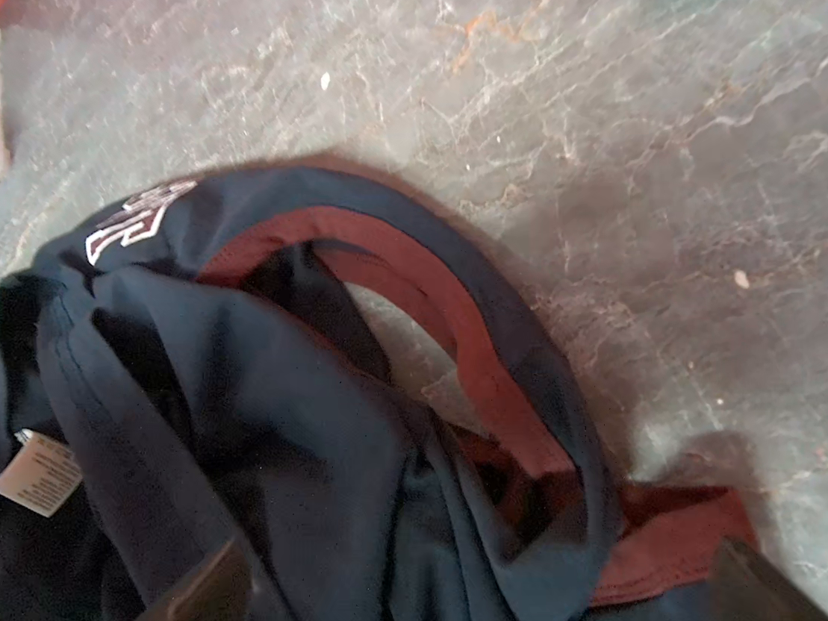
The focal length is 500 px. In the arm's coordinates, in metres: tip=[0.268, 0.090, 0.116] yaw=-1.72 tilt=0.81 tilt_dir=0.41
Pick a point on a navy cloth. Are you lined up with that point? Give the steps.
Navy cloth: pixel (225, 405)
Where the gripper would land, going straight down: (590, 492)
Error right in the picture ~ -0.165 m
Error up in the picture ~ 0.025 m
Picture right, in the arm's axes = (cos(yaw), sin(yaw)) = (cos(-1.72), sin(-1.72)) = (-0.149, -0.989)
Picture up, in the arm's axes = (-sin(yaw), cos(yaw)) = (0.989, -0.149)
Move = error right * picture right + error up * picture up = -0.165 * (-0.149, -0.989) + 0.025 * (0.989, -0.149) = (0.049, 0.159) m
New position = tip + move = (0.268, 0.090) + (0.049, 0.159) = (0.317, 0.249) m
Length of the move = sqrt(0.049**2 + 0.159**2) = 0.166 m
Lined up (within 0.02 m)? 0.166 >= 0.02, so no
